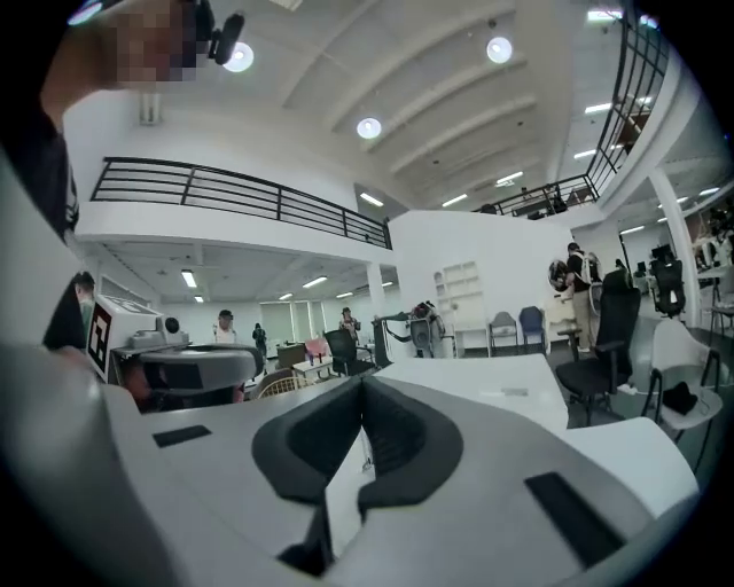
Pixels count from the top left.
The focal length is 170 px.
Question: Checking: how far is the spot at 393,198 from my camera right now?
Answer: approximately 16.5 feet

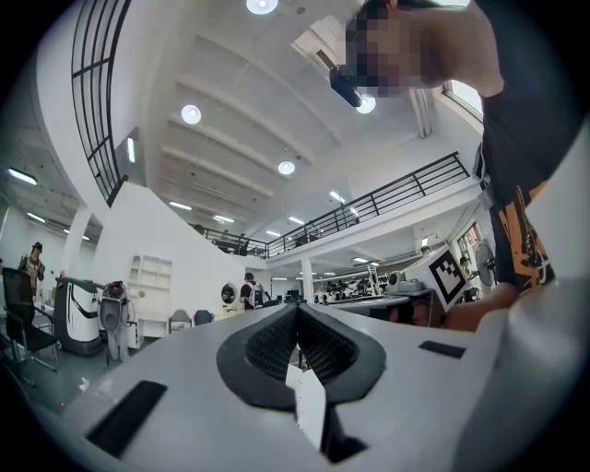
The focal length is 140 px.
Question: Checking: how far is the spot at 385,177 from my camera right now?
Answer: approximately 12.5 feet

